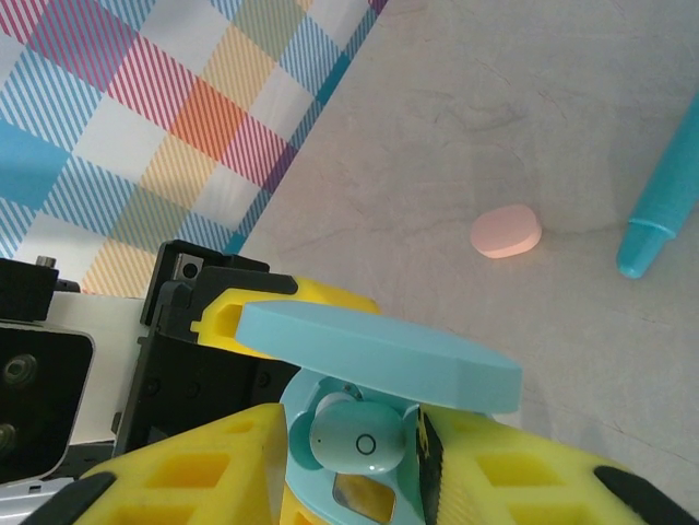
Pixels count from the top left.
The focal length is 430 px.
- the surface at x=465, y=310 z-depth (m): 0.396
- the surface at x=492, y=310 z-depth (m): 0.381
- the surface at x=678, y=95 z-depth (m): 0.341
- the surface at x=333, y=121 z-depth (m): 0.632
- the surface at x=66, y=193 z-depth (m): 0.559
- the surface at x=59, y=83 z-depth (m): 0.509
